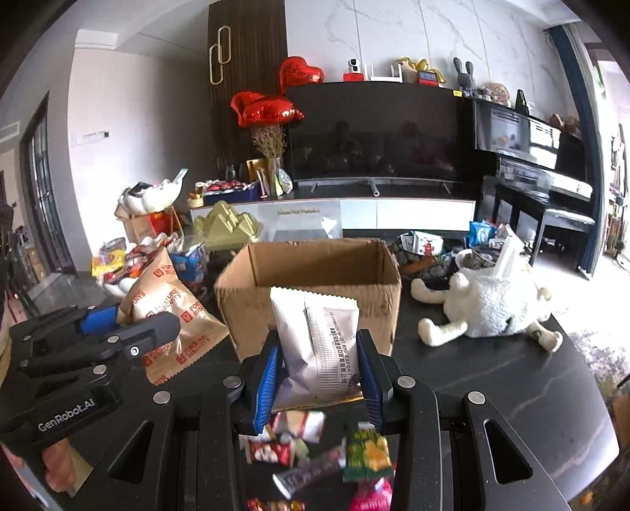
How much is the distance from the silver snack bag located at (319, 337) to point (186, 103)? Reply in plain English. A straight line from the silver snack bag located at (319, 337) to point (186, 103) would be 149.3 inches long.
What's the range from the camera to the cardboard box located at (252, 310)? Reply in plain English. The camera is separated from the cardboard box located at (252, 310) by 11.7 inches.
Looking at this photo, what's the depth of the white plush toy located at (491, 310)? Reply in plain English. In camera coordinates, the white plush toy located at (491, 310) has a depth of 12.8 inches.
What's the distance from my viewpoint to the silver snack bag located at (319, 337)? Reply in plain English. The silver snack bag located at (319, 337) appears at a camera distance of 4.1 inches.
Could you tell me how far apart point (478, 93) and the cardboard box located at (252, 310) really are? Reply in plain English. From point (478, 93) to the cardboard box located at (252, 310) it is 78.2 inches.
